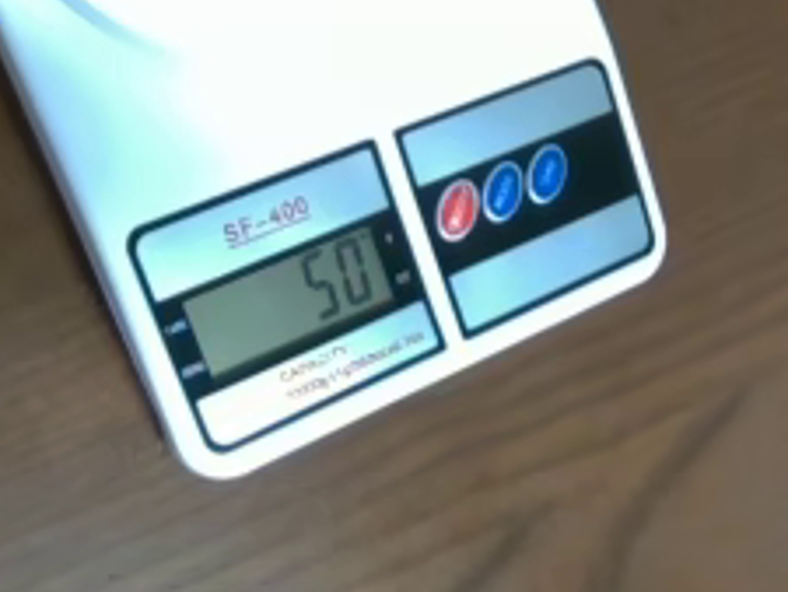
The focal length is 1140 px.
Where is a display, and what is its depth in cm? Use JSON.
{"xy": [313, 288], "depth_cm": 27.4}
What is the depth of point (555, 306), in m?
0.30
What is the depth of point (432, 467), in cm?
30.4
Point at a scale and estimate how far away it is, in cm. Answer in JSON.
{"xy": [320, 78], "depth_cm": 27.2}
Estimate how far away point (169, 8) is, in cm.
24.7
